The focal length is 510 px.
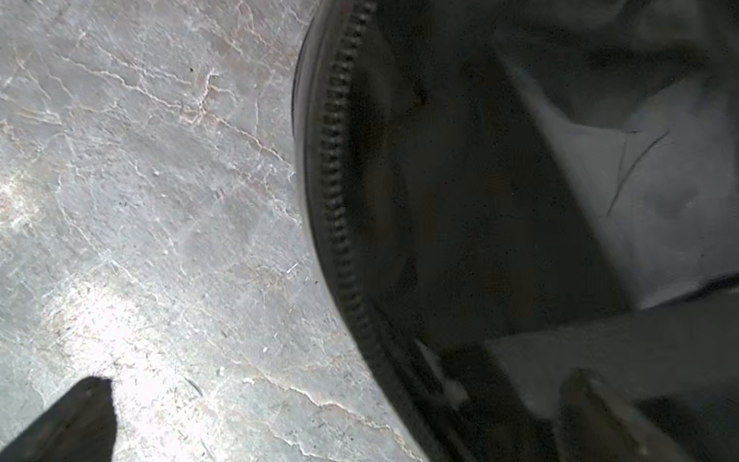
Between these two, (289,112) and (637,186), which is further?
(637,186)

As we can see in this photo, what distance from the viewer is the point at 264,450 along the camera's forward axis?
0.236 m

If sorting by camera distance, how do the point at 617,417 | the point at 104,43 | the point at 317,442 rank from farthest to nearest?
the point at 317,442
the point at 104,43
the point at 617,417

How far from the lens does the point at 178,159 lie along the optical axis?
193 mm

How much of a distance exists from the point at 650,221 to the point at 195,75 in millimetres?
210

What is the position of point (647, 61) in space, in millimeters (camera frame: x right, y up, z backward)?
(122, 71, -224)

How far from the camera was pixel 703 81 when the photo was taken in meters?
0.232

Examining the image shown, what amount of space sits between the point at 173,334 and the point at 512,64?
0.575ft

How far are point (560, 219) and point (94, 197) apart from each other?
0.643 feet

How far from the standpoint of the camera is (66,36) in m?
0.172

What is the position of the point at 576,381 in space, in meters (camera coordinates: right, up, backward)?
(0.036, -0.024, -0.098)

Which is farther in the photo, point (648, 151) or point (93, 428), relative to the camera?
point (648, 151)

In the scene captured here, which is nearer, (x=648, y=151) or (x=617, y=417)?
(x=617, y=417)

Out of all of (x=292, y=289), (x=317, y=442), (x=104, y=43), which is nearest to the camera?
(x=104, y=43)

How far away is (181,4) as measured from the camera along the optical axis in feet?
0.581

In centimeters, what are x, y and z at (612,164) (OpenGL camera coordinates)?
(10.8, 3.0, -23.5)

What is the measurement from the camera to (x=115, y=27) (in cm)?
17.5

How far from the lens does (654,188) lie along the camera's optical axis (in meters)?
0.242

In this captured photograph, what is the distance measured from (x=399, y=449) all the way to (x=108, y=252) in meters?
0.150

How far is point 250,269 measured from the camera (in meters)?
0.212

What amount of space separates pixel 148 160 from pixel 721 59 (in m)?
0.251

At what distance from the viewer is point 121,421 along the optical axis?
8.61 inches

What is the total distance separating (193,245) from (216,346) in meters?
0.041
